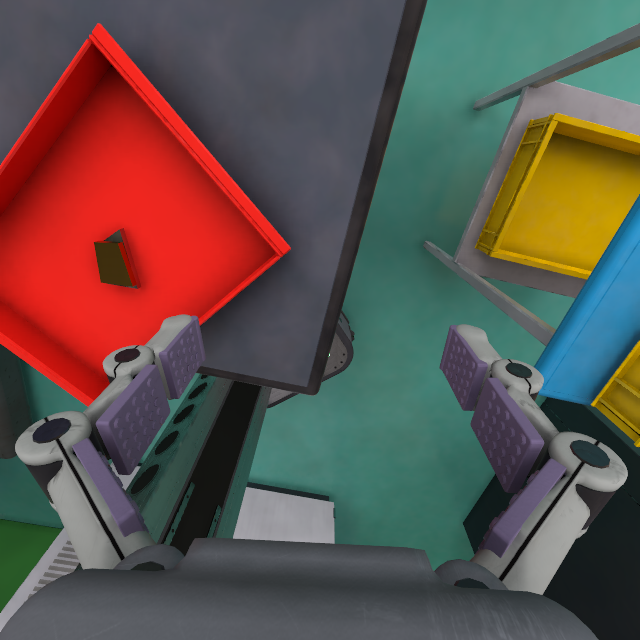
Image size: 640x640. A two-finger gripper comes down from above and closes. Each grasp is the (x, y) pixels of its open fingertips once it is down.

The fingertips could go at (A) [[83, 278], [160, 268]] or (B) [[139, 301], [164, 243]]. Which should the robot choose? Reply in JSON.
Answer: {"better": "A", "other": "slips"}

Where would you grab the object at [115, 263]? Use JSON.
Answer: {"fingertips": [[90, 262], [145, 259]]}

